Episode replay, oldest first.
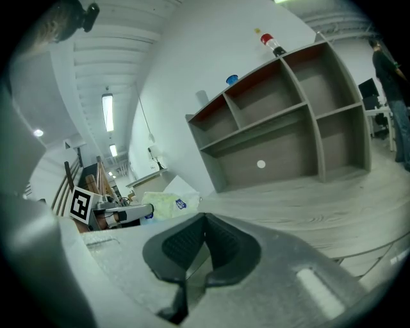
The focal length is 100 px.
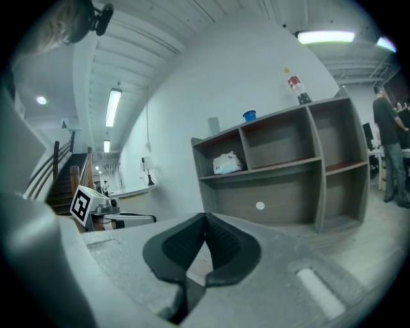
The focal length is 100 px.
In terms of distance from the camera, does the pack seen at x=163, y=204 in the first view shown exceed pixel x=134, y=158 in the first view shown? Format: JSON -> {"value": false}
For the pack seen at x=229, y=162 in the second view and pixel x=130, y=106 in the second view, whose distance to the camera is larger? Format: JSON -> {"value": "pixel x=130, y=106 in the second view"}
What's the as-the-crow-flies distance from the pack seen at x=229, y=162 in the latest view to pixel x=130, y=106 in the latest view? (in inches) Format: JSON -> {"value_in": 107.5}
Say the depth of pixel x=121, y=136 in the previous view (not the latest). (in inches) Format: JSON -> {"value_in": 109.9}
